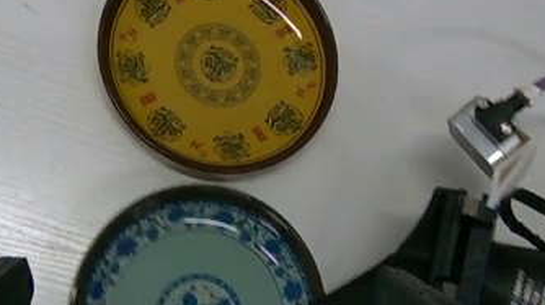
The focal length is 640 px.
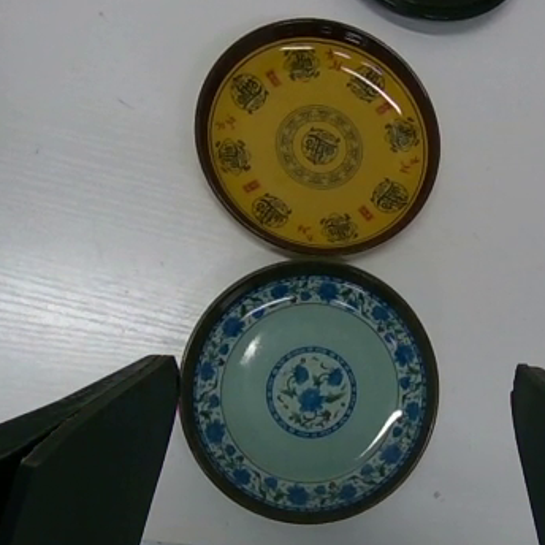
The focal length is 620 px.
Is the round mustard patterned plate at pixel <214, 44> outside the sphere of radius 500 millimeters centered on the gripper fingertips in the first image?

no

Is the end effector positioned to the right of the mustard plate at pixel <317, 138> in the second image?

yes

